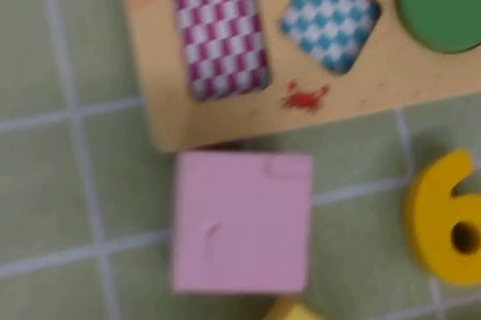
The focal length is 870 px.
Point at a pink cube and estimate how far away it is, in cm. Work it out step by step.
Pixel: (241, 224)
Opposite edges: (239, 291), (244, 153)
Apparent size = √((244 - 239)² + (291 - 153)²) = 138 px
True size ≈ 3.7 cm
Depth = focal length × true size / apparent size = 870 × 3.7 / 138 = 23.3 cm
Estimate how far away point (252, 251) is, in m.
0.235
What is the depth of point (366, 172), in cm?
27.9
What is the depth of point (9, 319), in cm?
26.0
